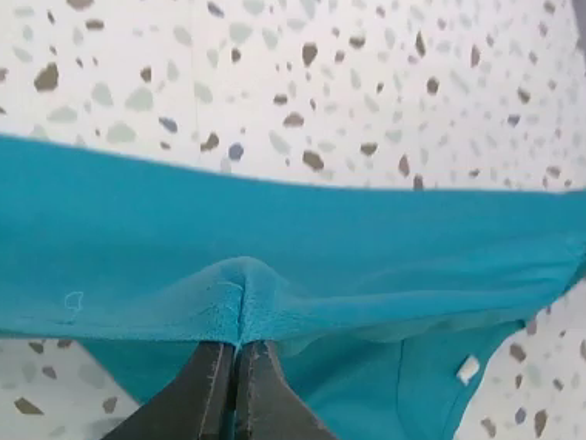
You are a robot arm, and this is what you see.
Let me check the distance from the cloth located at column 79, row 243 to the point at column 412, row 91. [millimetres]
Somewhere around 358 mm.
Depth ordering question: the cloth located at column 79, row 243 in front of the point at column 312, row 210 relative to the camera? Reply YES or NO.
YES
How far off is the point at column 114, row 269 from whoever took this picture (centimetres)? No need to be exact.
38 cm, roughly.
